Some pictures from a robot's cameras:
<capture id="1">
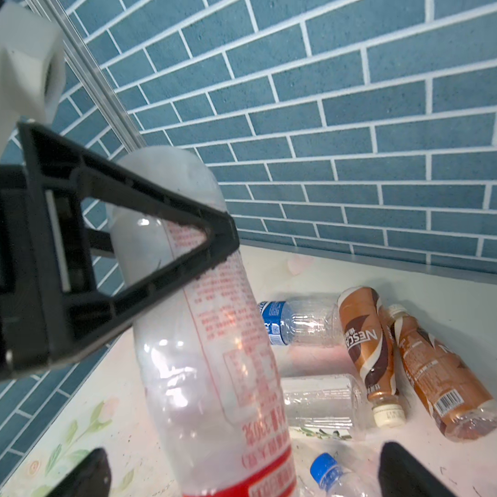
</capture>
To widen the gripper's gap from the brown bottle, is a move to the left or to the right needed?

Left.

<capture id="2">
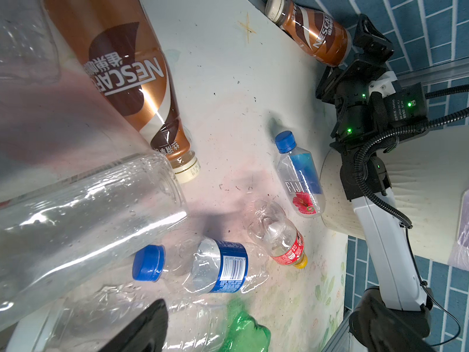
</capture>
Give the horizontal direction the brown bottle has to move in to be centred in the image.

Right.

